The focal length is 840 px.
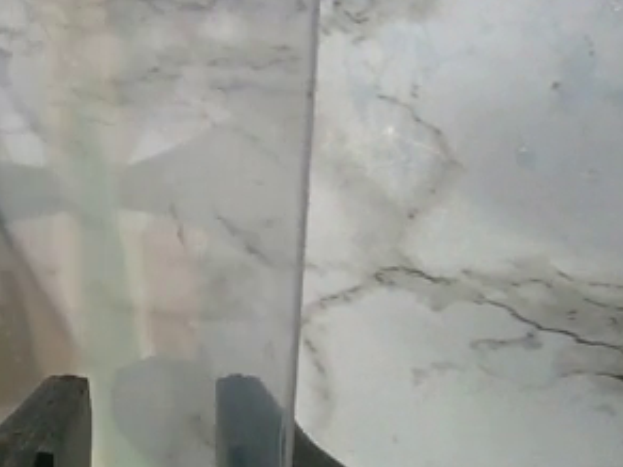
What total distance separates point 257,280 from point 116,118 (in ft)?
0.20

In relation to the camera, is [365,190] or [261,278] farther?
[261,278]

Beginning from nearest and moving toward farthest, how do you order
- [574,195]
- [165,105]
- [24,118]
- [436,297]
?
1. [574,195]
2. [436,297]
3. [165,105]
4. [24,118]

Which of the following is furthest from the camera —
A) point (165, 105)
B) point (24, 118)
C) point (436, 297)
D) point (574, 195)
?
point (24, 118)

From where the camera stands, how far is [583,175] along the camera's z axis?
17.3 cm

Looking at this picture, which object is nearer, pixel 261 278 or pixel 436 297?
pixel 436 297

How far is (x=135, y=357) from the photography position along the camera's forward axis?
26.3 centimetres

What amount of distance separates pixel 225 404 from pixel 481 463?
78 mm

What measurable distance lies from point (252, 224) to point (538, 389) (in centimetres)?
8.0

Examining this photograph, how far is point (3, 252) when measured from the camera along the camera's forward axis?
0.28 meters

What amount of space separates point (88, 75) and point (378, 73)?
91mm

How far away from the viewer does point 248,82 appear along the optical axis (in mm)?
207

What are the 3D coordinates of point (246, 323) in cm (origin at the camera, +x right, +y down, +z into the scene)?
(-1.8, 2.5, 23.3)

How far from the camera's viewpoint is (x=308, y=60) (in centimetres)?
19.7

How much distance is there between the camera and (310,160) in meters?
0.20

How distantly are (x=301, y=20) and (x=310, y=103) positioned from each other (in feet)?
0.06

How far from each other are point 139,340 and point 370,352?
82 millimetres

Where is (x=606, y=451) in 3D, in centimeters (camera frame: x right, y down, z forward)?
(6.3, 4.7, 18.9)

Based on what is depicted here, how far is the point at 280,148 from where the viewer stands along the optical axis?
8.22 inches

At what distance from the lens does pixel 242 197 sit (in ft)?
0.72

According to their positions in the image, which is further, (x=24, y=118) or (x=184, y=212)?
(x=24, y=118)

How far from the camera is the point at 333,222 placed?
20.7cm

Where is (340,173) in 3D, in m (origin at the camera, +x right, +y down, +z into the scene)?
(0.006, -0.014, 0.202)
